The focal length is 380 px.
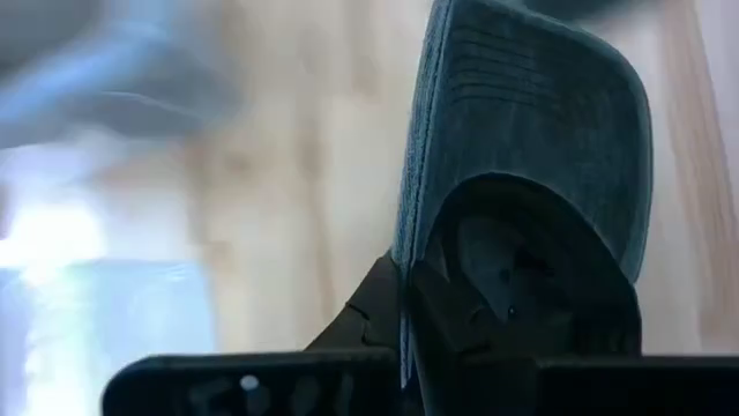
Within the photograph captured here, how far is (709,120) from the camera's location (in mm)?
302

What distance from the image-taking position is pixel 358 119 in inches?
13.49

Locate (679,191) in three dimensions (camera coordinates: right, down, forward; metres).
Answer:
(0.251, -0.016, 0.303)

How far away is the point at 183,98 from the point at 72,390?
30.1 centimetres

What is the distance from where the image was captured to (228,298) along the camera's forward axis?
346 mm

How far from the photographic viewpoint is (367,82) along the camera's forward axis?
34.3cm

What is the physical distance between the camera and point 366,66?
345 mm

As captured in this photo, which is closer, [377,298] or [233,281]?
[377,298]

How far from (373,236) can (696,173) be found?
27.1 centimetres

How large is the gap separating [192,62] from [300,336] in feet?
0.93

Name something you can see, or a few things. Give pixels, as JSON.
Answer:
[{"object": "brim", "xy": [521, 127]}]

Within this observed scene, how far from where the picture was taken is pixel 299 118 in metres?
0.35

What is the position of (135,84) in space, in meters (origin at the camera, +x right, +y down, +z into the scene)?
(-0.237, -0.126, 0.370)

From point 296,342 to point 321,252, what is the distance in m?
0.08

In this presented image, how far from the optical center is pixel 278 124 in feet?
1.15

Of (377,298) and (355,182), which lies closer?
(377,298)

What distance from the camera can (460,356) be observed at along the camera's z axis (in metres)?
0.06
